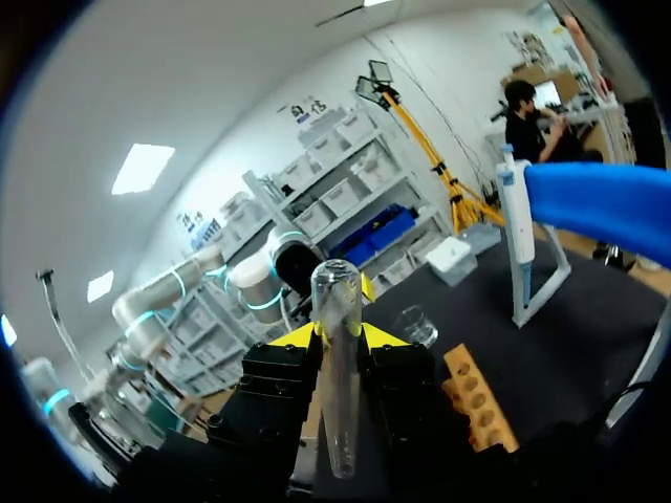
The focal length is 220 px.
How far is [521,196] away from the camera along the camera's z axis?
183mm

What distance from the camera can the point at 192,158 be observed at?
2.120 metres

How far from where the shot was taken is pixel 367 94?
1.723m

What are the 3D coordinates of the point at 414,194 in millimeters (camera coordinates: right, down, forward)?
(808, -553, 2255)

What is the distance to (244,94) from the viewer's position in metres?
1.799

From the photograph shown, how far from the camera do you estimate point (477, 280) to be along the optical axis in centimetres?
46.6

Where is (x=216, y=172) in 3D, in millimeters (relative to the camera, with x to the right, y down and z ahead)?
(-1508, -896, 2305)

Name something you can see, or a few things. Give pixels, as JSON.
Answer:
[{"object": "tube", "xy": [338, 378]}]

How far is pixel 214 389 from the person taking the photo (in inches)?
106.37

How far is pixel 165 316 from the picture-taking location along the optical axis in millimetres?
2488

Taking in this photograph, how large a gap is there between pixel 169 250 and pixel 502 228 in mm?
3711

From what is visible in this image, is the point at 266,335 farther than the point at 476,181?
Yes

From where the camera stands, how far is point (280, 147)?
221.0 cm

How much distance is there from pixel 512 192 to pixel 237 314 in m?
2.882

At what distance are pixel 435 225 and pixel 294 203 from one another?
1.507 metres

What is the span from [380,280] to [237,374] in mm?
2412

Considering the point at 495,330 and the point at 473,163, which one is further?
the point at 473,163

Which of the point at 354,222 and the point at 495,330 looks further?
the point at 354,222
